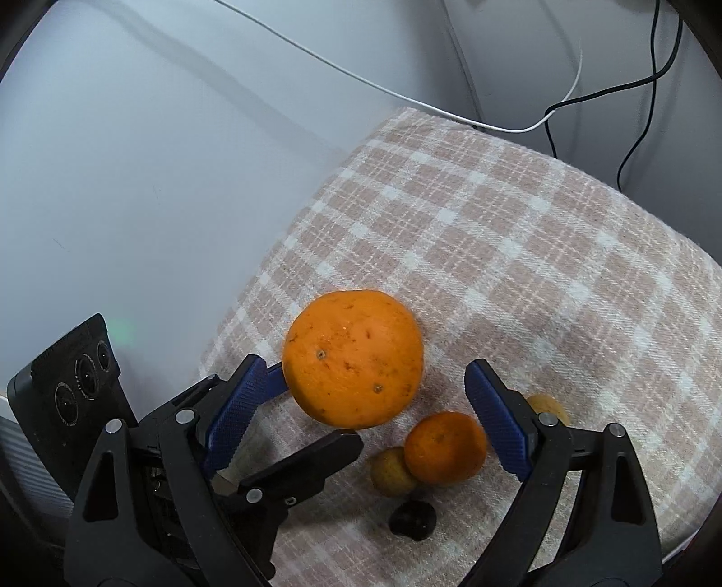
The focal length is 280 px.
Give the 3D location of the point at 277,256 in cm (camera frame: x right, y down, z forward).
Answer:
(-7.5, -2.6, 23.5)

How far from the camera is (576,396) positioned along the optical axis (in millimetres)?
101

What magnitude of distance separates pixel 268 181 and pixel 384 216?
0.10 meters

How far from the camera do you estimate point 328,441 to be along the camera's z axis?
0.10 metres

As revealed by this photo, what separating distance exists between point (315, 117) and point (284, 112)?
0.03 metres

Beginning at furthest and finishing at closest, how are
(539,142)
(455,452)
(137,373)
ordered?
1. (539,142)
2. (137,373)
3. (455,452)

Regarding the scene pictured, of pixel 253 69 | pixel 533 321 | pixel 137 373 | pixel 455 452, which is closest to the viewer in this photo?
pixel 455 452

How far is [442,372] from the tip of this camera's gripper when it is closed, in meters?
0.04

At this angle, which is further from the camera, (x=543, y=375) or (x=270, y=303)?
(x=270, y=303)

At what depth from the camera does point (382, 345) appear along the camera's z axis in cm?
11.7

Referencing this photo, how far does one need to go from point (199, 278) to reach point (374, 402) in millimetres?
183

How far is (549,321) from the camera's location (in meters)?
0.12

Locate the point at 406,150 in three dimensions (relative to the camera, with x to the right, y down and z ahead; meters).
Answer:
(0.036, -0.112, 0.210)

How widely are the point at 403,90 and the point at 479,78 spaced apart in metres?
0.13

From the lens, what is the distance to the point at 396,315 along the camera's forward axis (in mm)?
125

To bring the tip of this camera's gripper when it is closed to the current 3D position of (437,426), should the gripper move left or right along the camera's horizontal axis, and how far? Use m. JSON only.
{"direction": "right", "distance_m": 0.033}

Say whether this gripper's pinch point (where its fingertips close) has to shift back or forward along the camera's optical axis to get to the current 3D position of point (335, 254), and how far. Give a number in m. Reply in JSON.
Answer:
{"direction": "forward", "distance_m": 0.076}

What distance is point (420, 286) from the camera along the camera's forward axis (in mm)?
165

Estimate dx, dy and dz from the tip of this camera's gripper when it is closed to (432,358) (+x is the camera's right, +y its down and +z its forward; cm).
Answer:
(3.7, 0.4, 1.8)

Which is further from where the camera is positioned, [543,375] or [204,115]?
[204,115]

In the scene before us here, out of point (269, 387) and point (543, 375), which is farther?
point (269, 387)

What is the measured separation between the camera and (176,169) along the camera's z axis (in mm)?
153

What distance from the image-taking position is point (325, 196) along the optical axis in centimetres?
23.2

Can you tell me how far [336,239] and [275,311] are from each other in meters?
0.07

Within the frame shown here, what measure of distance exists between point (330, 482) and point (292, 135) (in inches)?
10.12

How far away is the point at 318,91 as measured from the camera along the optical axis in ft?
0.63

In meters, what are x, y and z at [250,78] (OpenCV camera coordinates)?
(-0.083, -0.152, 0.150)
